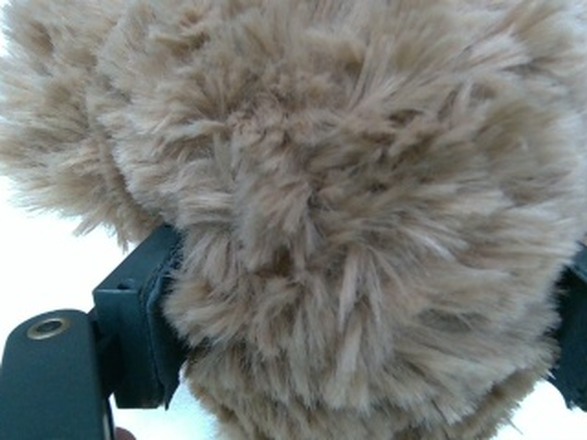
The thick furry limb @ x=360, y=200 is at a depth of 2.8 in.
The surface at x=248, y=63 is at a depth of 2.8 in.
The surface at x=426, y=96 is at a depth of 2.6 in.
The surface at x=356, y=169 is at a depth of 2.8 in.
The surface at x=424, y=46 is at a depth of 2.6 in.
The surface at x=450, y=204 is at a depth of 2.7 in.
